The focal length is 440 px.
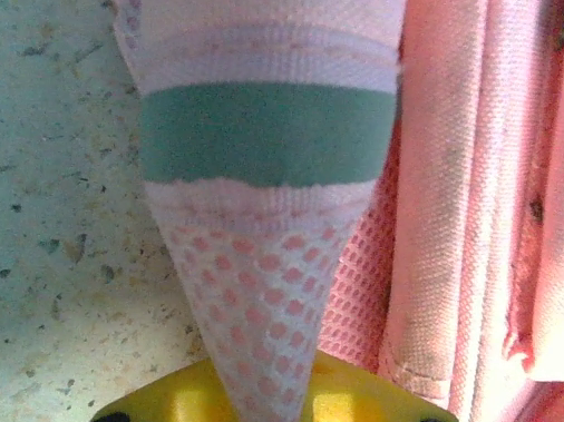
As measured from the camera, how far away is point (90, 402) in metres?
0.099

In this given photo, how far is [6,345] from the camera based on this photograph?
0.084m

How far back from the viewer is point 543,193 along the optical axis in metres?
0.120

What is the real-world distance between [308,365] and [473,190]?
63 mm

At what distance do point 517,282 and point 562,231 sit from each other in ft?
0.061

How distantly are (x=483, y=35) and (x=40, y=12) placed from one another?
89 millimetres

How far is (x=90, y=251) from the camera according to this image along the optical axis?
92mm

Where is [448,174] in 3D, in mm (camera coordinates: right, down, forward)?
(38, -8, 101)

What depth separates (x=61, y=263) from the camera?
88mm

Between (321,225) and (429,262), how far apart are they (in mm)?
58

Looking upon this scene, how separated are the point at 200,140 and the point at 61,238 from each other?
0.166ft

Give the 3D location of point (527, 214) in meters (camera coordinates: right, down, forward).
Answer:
(0.068, 0.001, 0.121)

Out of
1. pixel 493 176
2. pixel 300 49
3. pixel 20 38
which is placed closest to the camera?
pixel 300 49

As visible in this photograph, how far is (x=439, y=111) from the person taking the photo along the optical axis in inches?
3.88

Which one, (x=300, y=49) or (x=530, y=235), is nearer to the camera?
(x=300, y=49)

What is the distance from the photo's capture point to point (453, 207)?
0.103 meters

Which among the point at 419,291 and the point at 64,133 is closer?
the point at 64,133

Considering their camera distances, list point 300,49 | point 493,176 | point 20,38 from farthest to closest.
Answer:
point 493,176 > point 20,38 > point 300,49

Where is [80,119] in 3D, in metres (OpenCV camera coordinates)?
(-0.040, -0.018, 0.085)

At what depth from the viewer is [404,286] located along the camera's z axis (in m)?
0.111

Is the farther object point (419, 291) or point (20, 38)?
point (419, 291)

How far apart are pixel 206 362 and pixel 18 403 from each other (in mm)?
43

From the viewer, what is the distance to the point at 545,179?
0.393 ft
